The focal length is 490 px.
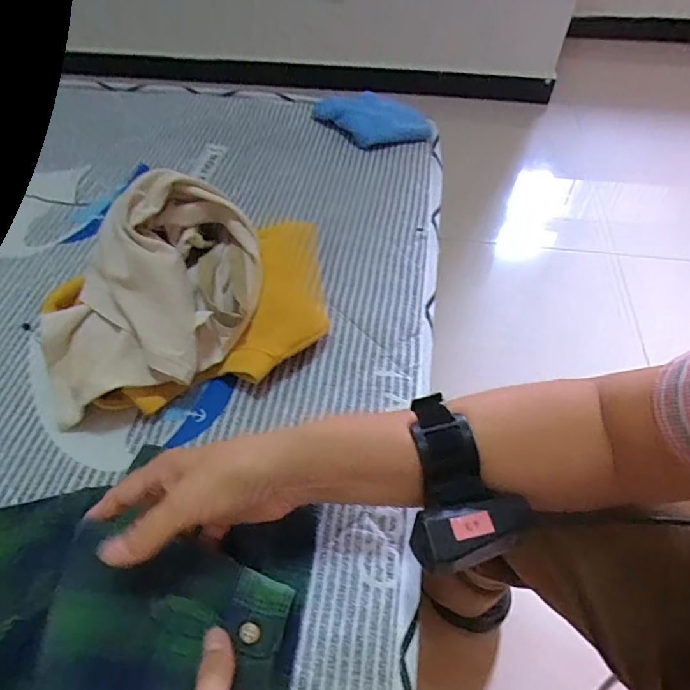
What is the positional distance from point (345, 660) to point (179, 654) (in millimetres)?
107

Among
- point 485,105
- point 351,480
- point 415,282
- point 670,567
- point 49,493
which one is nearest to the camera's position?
point 351,480

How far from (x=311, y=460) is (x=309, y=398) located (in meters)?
0.15

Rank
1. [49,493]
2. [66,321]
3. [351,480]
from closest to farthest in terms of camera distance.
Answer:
[351,480]
[49,493]
[66,321]

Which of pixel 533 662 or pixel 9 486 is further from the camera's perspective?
pixel 533 662

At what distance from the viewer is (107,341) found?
0.41 metres

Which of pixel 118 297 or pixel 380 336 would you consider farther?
pixel 380 336

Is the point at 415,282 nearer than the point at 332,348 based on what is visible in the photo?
No

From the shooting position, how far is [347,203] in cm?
60.0

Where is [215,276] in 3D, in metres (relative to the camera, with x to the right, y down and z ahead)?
(-0.116, -0.061, 0.435)

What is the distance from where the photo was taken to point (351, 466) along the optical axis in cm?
28.6

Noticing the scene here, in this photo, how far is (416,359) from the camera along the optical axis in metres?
0.46

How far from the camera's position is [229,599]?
0.30m

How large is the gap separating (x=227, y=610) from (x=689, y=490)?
28.5 cm

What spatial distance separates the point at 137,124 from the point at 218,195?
41.2 cm

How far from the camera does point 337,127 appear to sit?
0.72 metres

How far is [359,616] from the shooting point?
0.32 m

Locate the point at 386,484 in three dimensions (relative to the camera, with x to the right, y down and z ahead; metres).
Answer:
(0.025, 0.085, 0.293)

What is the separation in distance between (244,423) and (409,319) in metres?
0.19

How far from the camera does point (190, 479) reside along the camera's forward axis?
0.899 ft

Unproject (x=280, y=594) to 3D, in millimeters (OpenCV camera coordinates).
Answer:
(-42, 161, 309)

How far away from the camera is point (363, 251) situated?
54.2cm

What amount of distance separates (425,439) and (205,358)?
0.23m
